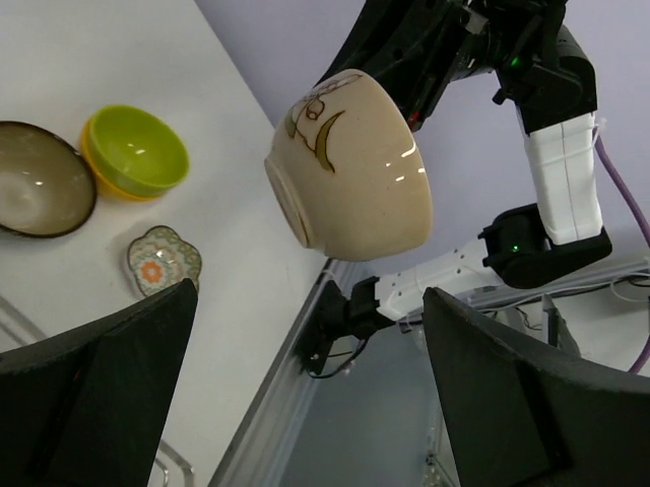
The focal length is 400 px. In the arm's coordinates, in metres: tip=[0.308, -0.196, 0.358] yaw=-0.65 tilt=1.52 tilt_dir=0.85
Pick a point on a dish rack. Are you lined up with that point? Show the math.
Dish rack: pixel (18, 332)
Where the gripper would land if lowered straight down: left of the image
Offset right in the image ≈ -0.006 m (as if seen from straight overhead; perspective puts the point's pixel right of the landing spot)
Offset up in the image ≈ 0.066 m
Image right, in the arm's axes = (cos(yaw), sin(yaw)) = (cos(-0.65), sin(-0.65)) = (0.796, -0.605)
Image up, in the arm's axes = (-sin(yaw), cos(yaw)) = (0.605, 0.796)
Move = offset right * image right + offset up * image up = -0.006 * (0.796, -0.605) + 0.066 * (0.605, 0.796) = (0.035, 0.056) m
Goal = tip + move = (0.308, -0.196) + (0.035, 0.056) = (0.343, -0.140) m
Length of the move = sqrt(0.035^2 + 0.056^2) = 0.066 m
Lined up (within 0.02 m)? 0.066 >= 0.02, so no
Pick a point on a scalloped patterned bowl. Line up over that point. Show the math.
Scalloped patterned bowl: pixel (160, 259)
Where the gripper would land if lowered straight down: left of the image
Offset right in the image ≈ 0.101 m
Offset up in the image ≈ 0.196 m
Image right, in the arm's axes = (cos(yaw), sin(yaw)) = (cos(-0.65), sin(-0.65)) = (0.796, -0.605)
Image up, in the arm's axes = (-sin(yaw), cos(yaw)) = (0.605, 0.796)
Move = offset right * image right + offset up * image up = 0.101 * (0.796, -0.605) + 0.196 * (0.605, 0.796) = (0.199, 0.095) m
Goal = tip + move = (0.308, -0.196) + (0.199, 0.095) = (0.507, -0.101) m
Length of the move = sqrt(0.199^2 + 0.095^2) = 0.221 m
Lined up before moving (within 0.02 m)? 0.221 >= 0.02, so no
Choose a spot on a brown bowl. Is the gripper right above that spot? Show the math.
Brown bowl: pixel (48, 188)
Where the gripper would land if lowered straight down: left of the image
Offset right in the image ≈ -0.042 m (as if seen from straight overhead; perspective puts the point's pixel right of the landing spot)
Offset up in the image ≈ 0.207 m
Image right, in the arm's axes = (cos(yaw), sin(yaw)) = (cos(-0.65), sin(-0.65)) = (0.796, -0.605)
Image up, in the arm's axes = (-sin(yaw), cos(yaw)) = (0.605, 0.796)
Move = offset right * image right + offset up * image up = -0.042 * (0.796, -0.605) + 0.207 * (0.605, 0.796) = (0.092, 0.190) m
Goal = tip + move = (0.308, -0.196) + (0.092, 0.190) = (0.400, -0.006) m
Length of the move = sqrt(0.092^2 + 0.190^2) = 0.211 m
Lined up (within 0.02 m)? 0.211 >= 0.02, so no
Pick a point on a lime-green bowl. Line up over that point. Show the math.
Lime-green bowl: pixel (136, 151)
Where the gripper would land if lowered straight down: left of the image
Offset right in the image ≈ 0.016 m
Offset up in the image ≈ 0.293 m
Image right, in the arm's axes = (cos(yaw), sin(yaw)) = (cos(-0.65), sin(-0.65)) = (0.796, -0.605)
Image up, in the arm's axes = (-sin(yaw), cos(yaw)) = (0.605, 0.796)
Move = offset right * image right + offset up * image up = 0.016 * (0.796, -0.605) + 0.293 * (0.605, 0.796) = (0.190, 0.224) m
Goal = tip + move = (0.308, -0.196) + (0.190, 0.224) = (0.498, 0.028) m
Length of the move = sqrt(0.190^2 + 0.224^2) = 0.294 m
Lined up before moving (within 0.02 m)? 0.294 >= 0.02, so no
